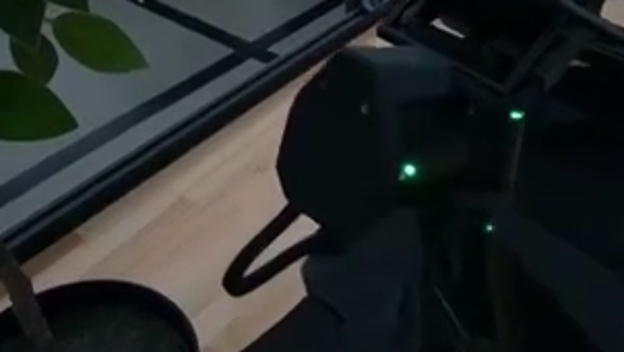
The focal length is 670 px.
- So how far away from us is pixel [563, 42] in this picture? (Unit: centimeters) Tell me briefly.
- From the lens, pixel [563, 42] is about 27.7 cm away.
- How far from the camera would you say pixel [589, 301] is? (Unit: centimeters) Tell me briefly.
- The distance from the camera to pixel [589, 301] is 7.1 cm.
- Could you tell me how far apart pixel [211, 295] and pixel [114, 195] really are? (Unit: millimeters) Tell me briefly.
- Pixel [211, 295] and pixel [114, 195] are 133 mm apart.
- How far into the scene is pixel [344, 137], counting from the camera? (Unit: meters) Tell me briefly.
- The estimated depth of pixel [344, 137] from the camera is 0.263 m.
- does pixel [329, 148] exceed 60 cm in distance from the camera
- No.
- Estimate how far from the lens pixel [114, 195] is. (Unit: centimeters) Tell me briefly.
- Pixel [114, 195] has a depth from the camera of 56.6 cm.
